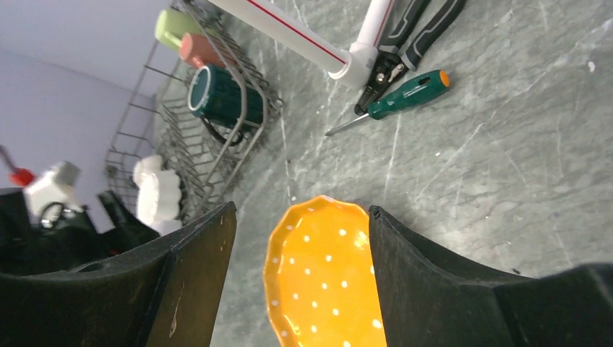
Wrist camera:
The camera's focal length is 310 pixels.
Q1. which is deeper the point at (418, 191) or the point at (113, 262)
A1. the point at (418, 191)

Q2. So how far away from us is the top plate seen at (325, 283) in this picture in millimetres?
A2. approximately 340 mm

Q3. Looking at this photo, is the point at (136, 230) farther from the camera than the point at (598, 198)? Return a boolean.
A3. true

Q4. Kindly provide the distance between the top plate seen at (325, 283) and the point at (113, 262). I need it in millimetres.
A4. approximately 283 mm

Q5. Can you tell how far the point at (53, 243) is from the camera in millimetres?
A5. approximately 370 mm

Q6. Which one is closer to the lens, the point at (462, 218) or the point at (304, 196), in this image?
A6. the point at (462, 218)

